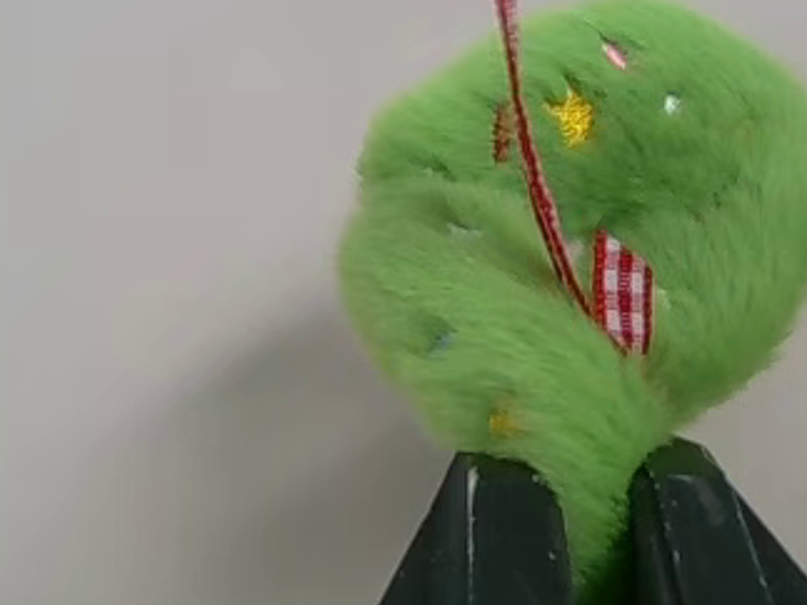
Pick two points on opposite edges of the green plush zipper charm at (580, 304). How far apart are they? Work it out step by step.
True size ≈ 4.5 cm
Edge pixels: (361, 189), (737, 386)
Size in pixels = √((737 − 361)² + (386 − 189)²) = 424 px
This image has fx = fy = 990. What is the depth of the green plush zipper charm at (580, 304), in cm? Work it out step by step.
Distance from the camera = focal length × true size ÷ size in pixels = 990 × 4.5 ÷ 424 = 10.5 cm
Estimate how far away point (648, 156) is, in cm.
10.5
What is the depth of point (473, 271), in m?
0.100
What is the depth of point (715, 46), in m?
0.108
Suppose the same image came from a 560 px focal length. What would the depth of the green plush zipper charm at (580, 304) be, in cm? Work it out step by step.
Distance from the camera = focal length × true size ÷ size in pixels = 560 × 4.5 ÷ 424 = 5.9 cm
